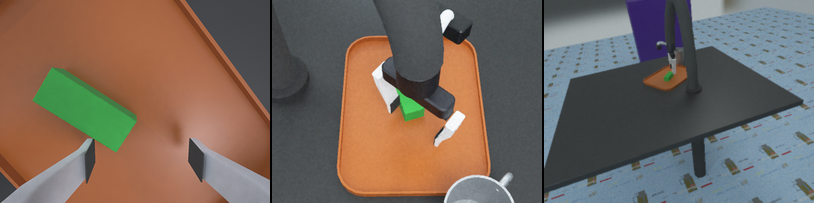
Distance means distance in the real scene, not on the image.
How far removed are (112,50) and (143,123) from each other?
0.077 m

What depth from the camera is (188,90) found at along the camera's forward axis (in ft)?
0.594

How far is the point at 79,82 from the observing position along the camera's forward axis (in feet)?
0.532

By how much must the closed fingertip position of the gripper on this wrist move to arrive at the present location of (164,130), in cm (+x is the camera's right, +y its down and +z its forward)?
(2.3, -1.5, 1.9)

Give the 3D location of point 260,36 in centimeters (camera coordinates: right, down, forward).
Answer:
(12.0, -6.2, 17.8)

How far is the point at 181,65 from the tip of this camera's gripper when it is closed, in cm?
8.7

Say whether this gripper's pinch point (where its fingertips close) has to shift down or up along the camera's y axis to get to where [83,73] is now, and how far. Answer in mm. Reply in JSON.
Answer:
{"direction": "up", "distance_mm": 70}

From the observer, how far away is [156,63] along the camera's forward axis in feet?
0.584

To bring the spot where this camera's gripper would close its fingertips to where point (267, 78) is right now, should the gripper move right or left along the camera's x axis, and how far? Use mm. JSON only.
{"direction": "right", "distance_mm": 123}

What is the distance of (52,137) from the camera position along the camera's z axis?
0.187m

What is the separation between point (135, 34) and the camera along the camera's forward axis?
6.88 inches

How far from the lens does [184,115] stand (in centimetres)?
18.4

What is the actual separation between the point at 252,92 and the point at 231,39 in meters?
0.053

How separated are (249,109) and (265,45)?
6.3 cm

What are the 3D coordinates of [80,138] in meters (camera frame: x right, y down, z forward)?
(-0.054, 0.037, 0.187)

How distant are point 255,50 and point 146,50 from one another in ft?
0.344

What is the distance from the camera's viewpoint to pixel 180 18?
17.3 centimetres

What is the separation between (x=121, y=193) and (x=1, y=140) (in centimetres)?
13.3

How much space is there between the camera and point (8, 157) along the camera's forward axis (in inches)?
7.44

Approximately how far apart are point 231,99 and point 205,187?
9.4 centimetres

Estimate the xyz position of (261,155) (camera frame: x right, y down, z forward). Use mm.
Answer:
(128, 54, 189)

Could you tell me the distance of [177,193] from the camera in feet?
0.637
